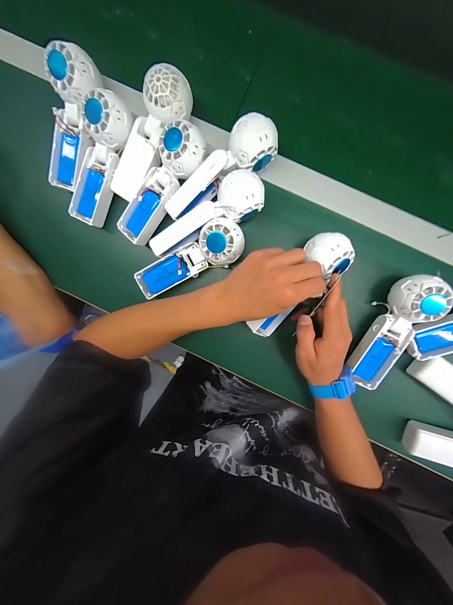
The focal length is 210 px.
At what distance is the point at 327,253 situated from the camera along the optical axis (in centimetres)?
26.1

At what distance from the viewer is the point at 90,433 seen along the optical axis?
0.754 ft

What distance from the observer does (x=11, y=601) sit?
13.1 cm

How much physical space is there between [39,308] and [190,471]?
0.33m

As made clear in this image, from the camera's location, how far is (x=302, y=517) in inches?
8.41

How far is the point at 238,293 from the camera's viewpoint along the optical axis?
0.25 meters

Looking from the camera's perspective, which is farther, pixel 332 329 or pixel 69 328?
pixel 69 328

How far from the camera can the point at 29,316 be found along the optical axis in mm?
314

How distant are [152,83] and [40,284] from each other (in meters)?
0.34

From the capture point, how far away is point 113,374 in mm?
296

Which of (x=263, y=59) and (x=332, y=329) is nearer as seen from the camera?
(x=332, y=329)

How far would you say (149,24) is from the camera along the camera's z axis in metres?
0.31

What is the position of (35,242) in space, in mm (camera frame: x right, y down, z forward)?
(-340, -107, 370)

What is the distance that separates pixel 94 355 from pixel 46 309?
130 millimetres

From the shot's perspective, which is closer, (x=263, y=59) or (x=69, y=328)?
(x=263, y=59)

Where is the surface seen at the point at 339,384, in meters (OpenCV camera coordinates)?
(0.151, 0.109, 0.278)

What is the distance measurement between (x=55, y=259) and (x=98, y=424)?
320mm

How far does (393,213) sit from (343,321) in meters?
0.18

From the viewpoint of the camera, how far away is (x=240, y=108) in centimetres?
31.8

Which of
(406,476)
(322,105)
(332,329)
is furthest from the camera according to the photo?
(406,476)

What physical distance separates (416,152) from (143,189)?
0.40m

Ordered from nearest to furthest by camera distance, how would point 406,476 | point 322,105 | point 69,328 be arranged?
point 322,105, point 69,328, point 406,476

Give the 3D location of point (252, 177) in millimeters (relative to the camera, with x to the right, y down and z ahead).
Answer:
(33, -161, 267)
